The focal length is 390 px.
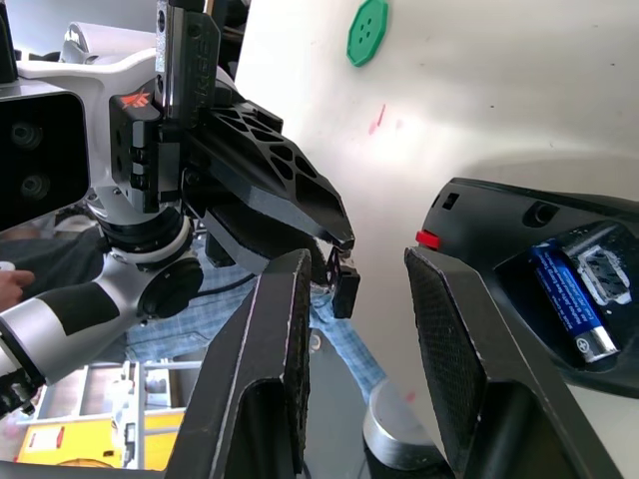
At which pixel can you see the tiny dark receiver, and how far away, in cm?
(346, 289), 9.8 cm

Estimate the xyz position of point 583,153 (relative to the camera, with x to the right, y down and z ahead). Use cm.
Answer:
(9.3, -2.9, 13.8)

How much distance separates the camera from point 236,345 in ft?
0.210

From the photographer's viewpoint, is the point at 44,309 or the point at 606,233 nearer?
the point at 606,233

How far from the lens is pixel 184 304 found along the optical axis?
1.068 feet

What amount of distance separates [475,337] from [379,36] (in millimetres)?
247

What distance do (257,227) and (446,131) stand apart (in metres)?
0.119

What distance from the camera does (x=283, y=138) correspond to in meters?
0.126

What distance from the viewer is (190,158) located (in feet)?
0.451

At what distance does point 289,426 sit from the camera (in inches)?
2.45

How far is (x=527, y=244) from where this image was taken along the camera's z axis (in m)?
0.123

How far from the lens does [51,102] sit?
0.116 metres

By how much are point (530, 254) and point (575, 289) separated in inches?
0.64

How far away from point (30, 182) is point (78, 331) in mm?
213

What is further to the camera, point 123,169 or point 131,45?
point 131,45

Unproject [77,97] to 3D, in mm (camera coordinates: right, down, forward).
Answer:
(-76, -43, 120)

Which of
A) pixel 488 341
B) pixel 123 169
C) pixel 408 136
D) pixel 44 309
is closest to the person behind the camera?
pixel 488 341

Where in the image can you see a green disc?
(366, 31)

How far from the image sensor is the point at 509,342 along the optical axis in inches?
2.46

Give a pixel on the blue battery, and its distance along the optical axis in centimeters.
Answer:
(571, 301), 11.9 centimeters
